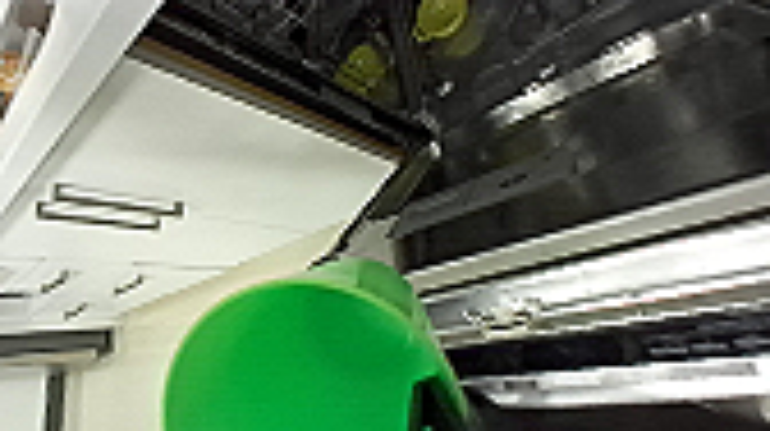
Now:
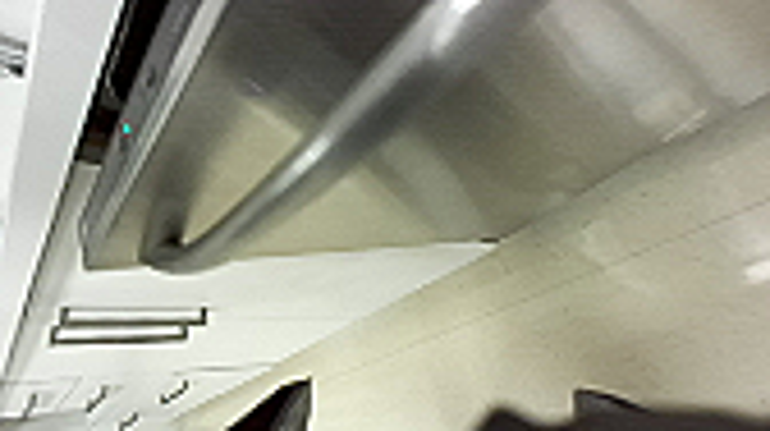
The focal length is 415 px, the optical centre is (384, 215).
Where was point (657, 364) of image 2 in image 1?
hidden
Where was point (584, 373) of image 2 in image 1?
hidden
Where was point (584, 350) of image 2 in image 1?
hidden
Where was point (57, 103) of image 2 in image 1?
[128, 5]
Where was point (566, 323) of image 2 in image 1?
hidden
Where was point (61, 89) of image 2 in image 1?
out of view
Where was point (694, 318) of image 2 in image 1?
hidden
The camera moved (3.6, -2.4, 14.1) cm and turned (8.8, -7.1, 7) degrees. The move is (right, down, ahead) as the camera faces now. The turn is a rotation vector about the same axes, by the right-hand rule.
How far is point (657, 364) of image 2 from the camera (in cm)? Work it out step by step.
Same point in image 1: hidden, so can't triangulate
Estimated depth ≈ 70.3 cm
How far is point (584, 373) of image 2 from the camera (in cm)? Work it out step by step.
Same point in image 1: hidden, so can't triangulate
Estimated depth ≈ 78.4 cm
